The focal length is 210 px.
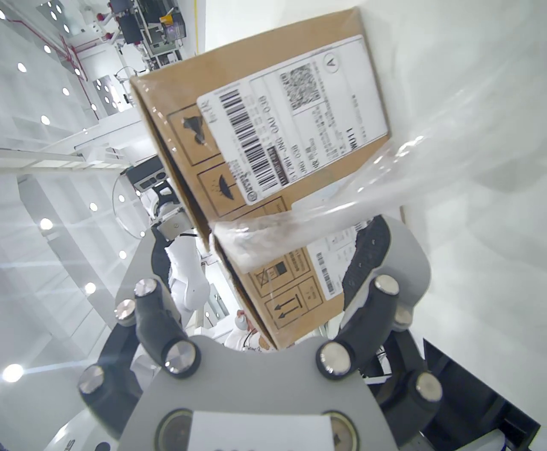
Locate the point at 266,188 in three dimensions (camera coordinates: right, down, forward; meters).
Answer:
(0.000, -0.020, 0.136)

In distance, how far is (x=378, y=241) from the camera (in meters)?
0.084

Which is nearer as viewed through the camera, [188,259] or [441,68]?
[441,68]

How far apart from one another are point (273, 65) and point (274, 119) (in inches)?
1.22

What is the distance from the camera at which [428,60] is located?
103 mm

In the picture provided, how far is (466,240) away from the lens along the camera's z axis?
141mm

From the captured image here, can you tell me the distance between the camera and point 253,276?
153mm

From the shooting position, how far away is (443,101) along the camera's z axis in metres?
0.107

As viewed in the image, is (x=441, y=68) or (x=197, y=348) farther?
(x=441, y=68)

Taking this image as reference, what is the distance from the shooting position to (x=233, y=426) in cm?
4.4

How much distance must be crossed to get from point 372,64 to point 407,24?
3.4 cm

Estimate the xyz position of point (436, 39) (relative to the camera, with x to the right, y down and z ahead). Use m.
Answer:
(0.090, -0.095, 0.094)

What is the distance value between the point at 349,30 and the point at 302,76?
48 millimetres

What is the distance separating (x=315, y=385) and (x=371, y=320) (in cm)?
2.5

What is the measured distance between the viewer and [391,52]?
12.0cm

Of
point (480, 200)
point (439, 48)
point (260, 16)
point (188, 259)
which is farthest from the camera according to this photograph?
point (188, 259)

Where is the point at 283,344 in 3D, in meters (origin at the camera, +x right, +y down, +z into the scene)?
(0.015, 0.108, 0.172)

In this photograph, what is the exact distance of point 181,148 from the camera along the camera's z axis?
0.119 metres

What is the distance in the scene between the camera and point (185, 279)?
1.884 feet

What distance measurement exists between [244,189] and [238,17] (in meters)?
0.338

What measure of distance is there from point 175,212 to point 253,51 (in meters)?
0.320

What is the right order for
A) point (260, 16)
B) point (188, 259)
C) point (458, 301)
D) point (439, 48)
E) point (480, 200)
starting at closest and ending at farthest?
point (439, 48) → point (480, 200) → point (458, 301) → point (260, 16) → point (188, 259)
